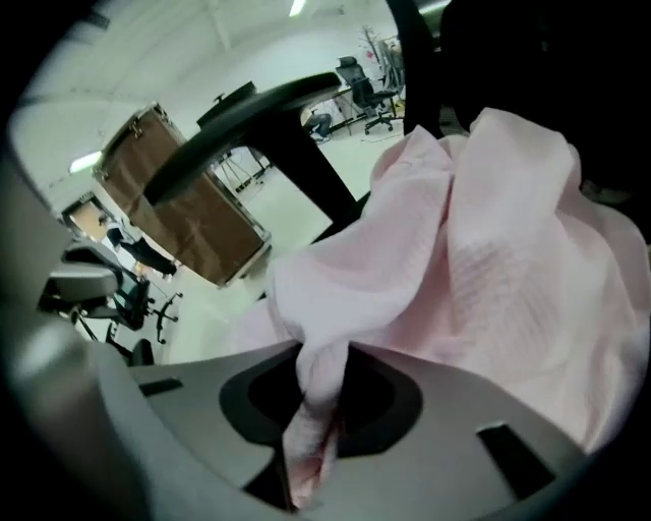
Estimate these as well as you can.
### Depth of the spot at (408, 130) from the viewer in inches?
Depth: 8 in.

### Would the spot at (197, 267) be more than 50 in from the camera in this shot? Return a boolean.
False

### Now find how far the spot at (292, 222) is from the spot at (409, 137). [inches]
They're about 46 in apart.

